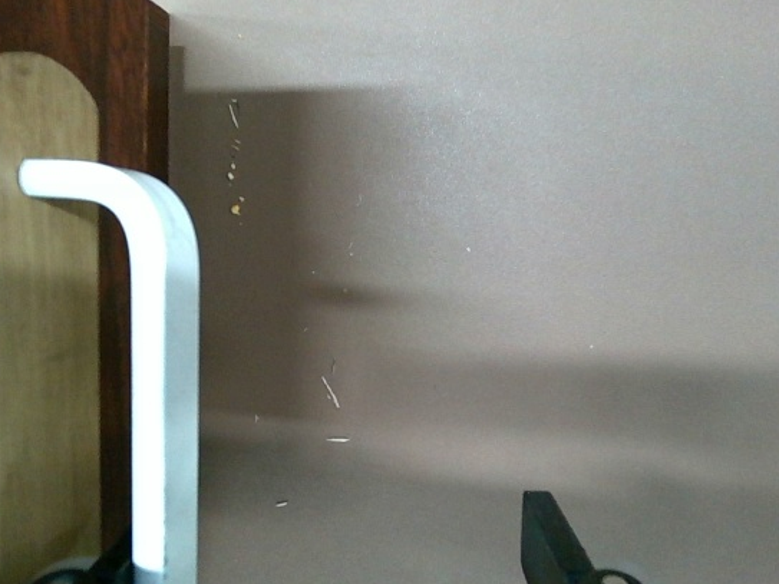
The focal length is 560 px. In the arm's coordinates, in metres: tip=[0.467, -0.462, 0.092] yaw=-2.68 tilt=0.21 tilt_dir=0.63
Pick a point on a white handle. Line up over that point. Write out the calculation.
White handle: pixel (152, 215)
Spot straight below the gripper: (418, 396)
Offset right in the picture ≈ -0.023 m
Offset up in the picture ≈ 0.085 m
Picture right, in the arm's axes = (cos(yaw), sin(yaw)) = (cos(-2.68), sin(-2.68)) = (-0.895, -0.445)
Picture up, in the arm's axes = (-sin(yaw), cos(yaw)) = (0.445, -0.895)
Move = offset right × picture right + offset up × picture up = -0.023 × (-0.895, -0.445) + 0.085 × (0.445, -0.895) = (0.058, -0.066) m
New position = tip + move = (0.467, -0.462) + (0.058, -0.066) = (0.525, -0.528) m
Length of the move = √(0.058² + (-0.066)²) = 0.088 m
Lined up before the move (within 0.02 m)? 0.088 ≥ 0.02, so no
